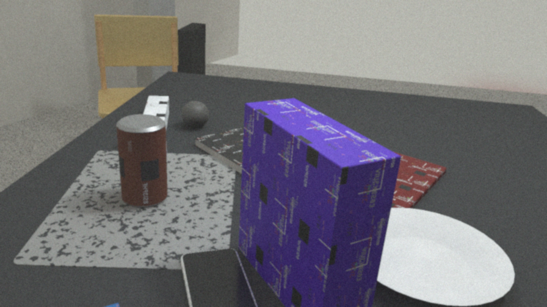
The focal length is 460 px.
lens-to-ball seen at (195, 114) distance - 938 mm
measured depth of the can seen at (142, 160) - 631 mm
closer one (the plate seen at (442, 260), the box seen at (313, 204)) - the box
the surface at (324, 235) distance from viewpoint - 412 mm
